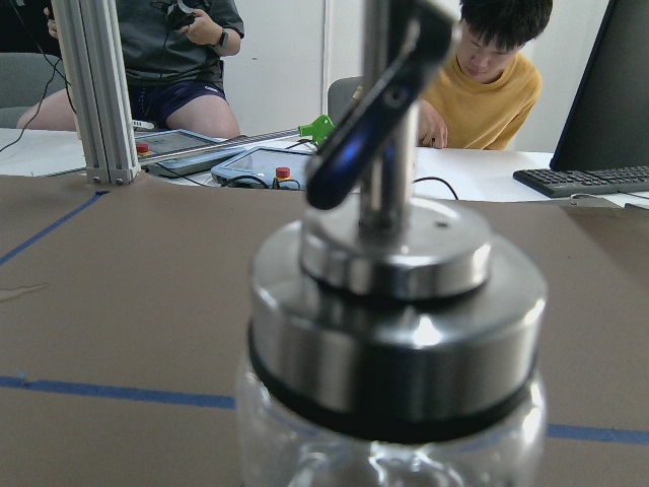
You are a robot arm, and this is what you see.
From the camera, how far is the spot at pixel [259, 271]?

19.9 centimetres

What's the camera's distance to the spot at pixel [138, 216]?

56.9 centimetres

Is the spot at pixel [569, 302] nearer to the point the photo was taken from than the spot at pixel [604, 263]?

Yes

Need depth of the spot at pixel [248, 283] from the camera.

43.8 centimetres

Which of the two, the spot at pixel [206, 348] or the spot at pixel [336, 178], is further from the camera?

The spot at pixel [206, 348]

